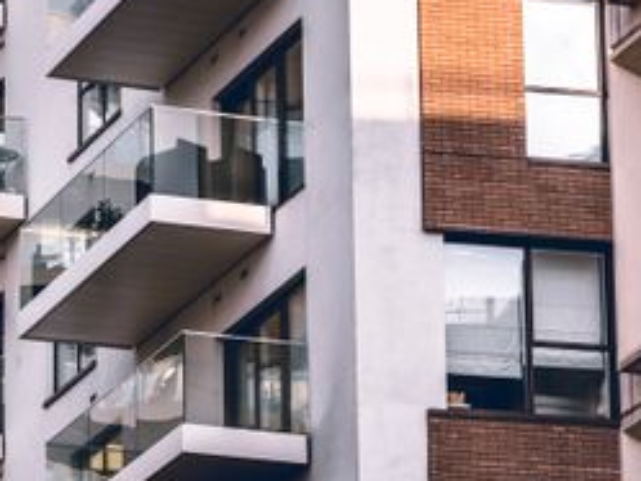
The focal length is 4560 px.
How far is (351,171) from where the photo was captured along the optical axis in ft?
147

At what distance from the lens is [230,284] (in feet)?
157

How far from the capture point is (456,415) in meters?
44.2

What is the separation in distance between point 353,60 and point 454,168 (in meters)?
1.46

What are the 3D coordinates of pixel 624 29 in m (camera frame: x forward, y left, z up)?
(35.47, -2.35, 1.64)

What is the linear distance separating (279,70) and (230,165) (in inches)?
46.5

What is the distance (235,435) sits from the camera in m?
45.3

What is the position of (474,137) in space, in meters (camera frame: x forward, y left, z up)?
(45.23, -1.53, 1.02)

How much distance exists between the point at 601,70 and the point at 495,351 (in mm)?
3248

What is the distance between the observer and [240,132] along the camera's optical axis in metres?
47.2

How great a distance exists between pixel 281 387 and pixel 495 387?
2.36 m

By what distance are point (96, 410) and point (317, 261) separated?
10.9 feet

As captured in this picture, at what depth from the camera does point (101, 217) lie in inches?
1899

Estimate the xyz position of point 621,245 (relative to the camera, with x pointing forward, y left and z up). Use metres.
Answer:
(35.01, -2.30, -0.04)

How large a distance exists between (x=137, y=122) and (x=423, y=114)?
3524 millimetres

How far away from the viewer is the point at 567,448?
44.4 m

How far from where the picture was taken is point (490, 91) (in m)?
45.5

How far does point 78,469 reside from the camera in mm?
47777
